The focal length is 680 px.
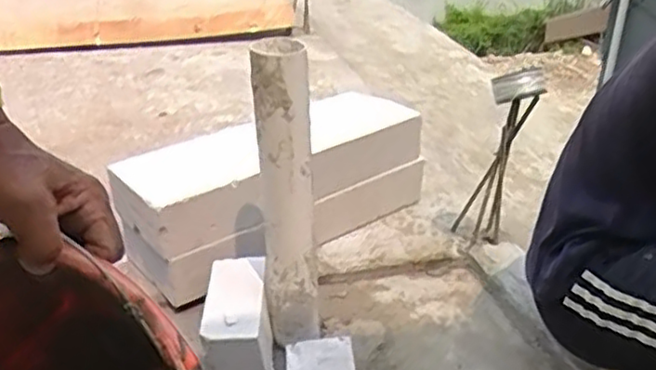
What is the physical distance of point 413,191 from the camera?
152.3cm

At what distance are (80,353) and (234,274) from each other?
1.910 feet

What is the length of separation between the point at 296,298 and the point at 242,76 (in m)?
1.470

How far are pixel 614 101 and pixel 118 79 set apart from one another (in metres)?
1.732

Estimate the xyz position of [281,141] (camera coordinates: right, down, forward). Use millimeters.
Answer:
(-64, -59, 936)

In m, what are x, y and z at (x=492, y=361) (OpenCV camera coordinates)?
(0.269, 0.288, 1.114)

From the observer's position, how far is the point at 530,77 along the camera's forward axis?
113.1cm

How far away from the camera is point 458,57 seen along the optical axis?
8.832 feet

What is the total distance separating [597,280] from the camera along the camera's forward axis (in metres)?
0.848

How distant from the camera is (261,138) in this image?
948 millimetres

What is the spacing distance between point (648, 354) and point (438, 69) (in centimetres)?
201.9

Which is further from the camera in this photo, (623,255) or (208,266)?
(208,266)

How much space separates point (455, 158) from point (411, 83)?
0.601 m

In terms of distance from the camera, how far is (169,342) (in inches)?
16.26

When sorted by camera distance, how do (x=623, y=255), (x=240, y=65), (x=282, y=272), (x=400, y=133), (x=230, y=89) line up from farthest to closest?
(x=240, y=65), (x=230, y=89), (x=400, y=133), (x=282, y=272), (x=623, y=255)

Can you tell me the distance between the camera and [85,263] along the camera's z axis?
42.4cm

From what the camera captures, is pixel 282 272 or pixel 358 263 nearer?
pixel 282 272

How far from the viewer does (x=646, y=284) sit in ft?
2.595

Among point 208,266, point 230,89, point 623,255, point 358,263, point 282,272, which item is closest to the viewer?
point 623,255

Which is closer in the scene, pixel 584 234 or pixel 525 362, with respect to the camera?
pixel 584 234

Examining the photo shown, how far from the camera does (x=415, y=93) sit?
2278 mm

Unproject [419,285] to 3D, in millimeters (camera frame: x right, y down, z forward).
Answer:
(174, 191, 1293)

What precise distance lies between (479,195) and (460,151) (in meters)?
0.519
